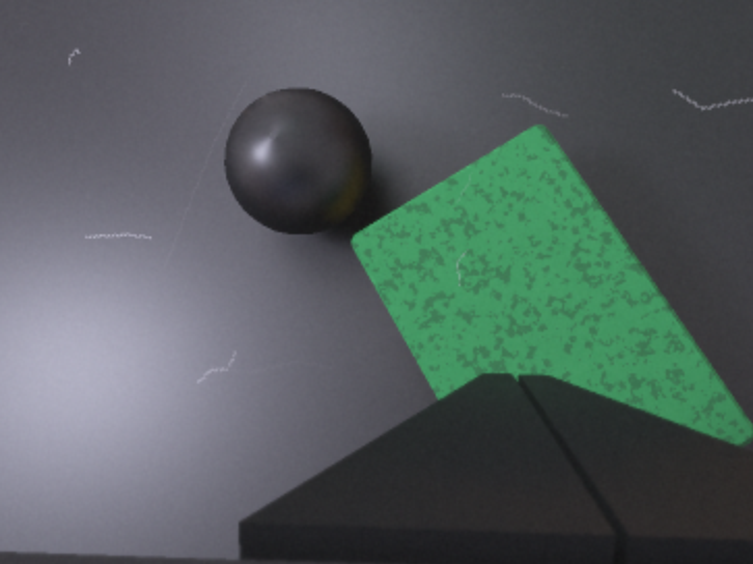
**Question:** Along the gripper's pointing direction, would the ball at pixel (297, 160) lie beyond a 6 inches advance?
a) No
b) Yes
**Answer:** a

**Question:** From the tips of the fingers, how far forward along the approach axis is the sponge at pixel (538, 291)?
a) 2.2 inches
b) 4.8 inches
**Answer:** a

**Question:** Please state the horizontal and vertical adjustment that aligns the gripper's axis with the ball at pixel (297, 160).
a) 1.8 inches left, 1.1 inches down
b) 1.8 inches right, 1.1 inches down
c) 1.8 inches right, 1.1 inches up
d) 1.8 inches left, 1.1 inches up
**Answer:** d

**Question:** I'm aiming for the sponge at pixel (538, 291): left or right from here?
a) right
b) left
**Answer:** a

